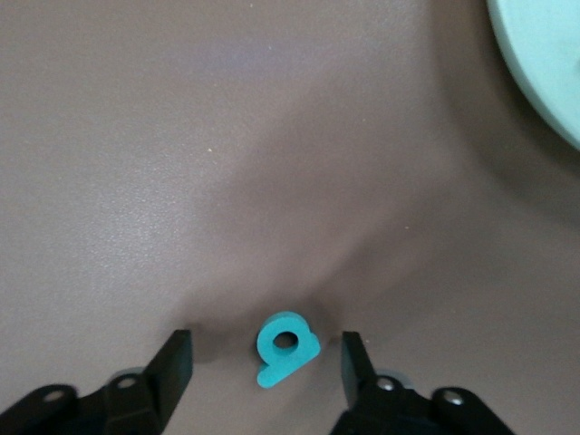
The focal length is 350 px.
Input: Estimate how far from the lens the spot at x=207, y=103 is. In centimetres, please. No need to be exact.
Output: 15 cm
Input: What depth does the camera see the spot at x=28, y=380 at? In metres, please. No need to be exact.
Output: 0.16 m
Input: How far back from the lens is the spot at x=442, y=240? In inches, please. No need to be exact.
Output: 6 in
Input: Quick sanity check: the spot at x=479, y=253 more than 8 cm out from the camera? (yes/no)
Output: yes
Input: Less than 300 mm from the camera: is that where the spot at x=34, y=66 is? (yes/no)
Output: yes
